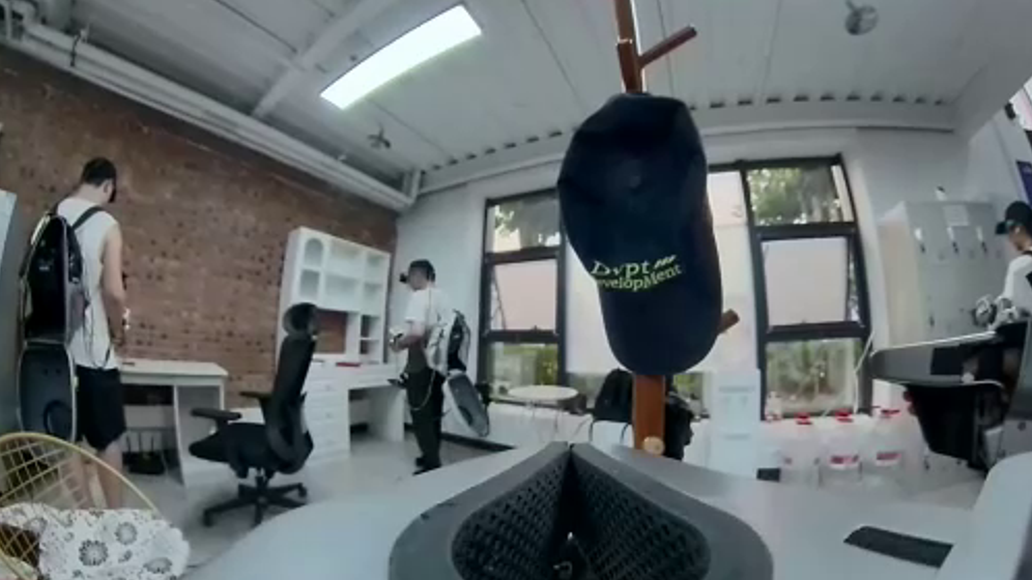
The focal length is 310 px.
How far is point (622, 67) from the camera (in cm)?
29.7
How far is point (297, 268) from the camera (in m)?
2.180
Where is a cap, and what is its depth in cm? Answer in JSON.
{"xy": [643, 228], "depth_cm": 26.2}
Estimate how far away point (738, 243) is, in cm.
242.0
